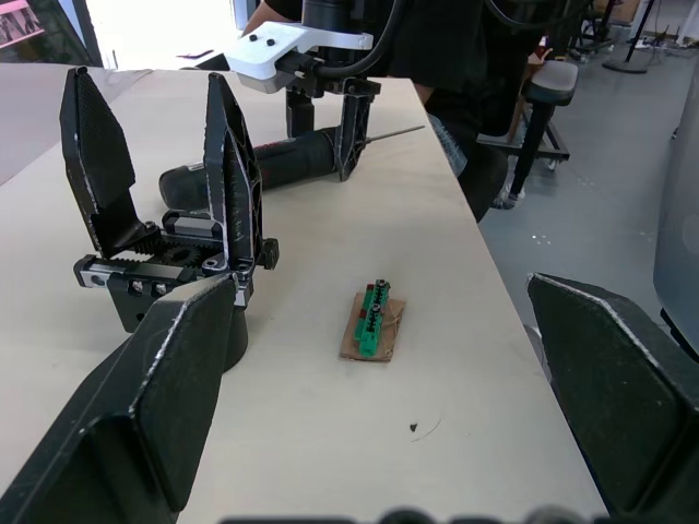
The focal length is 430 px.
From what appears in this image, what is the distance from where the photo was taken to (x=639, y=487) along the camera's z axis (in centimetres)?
6.6

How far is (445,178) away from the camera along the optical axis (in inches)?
15.68

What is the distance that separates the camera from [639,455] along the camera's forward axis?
0.215 feet

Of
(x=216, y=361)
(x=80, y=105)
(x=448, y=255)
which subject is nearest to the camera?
(x=216, y=361)

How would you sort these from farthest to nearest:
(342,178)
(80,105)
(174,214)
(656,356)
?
(342,178) → (174,214) → (80,105) → (656,356)

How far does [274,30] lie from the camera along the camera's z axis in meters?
0.30

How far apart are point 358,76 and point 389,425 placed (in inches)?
9.65

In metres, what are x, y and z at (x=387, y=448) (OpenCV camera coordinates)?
(0.016, 0.084, 0.188)

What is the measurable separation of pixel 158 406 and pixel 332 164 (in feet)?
1.10

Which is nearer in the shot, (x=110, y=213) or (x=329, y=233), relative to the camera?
(x=110, y=213)

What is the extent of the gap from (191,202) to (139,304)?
0.15 meters

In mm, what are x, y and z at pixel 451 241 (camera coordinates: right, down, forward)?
(75, -13, 316)

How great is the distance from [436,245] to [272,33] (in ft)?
0.62

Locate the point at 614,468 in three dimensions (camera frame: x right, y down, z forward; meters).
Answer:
(0.045, 0.035, 0.071)

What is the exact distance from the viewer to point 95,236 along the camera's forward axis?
18.4cm

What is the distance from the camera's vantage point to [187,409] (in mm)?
71

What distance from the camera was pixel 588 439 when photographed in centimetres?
7.8

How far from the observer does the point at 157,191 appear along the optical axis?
0.37 metres

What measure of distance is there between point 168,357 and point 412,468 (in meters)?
0.15

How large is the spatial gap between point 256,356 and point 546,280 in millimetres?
174

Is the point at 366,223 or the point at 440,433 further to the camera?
the point at 366,223

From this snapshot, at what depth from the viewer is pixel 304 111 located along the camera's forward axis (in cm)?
39.1

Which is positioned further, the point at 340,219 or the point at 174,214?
the point at 340,219
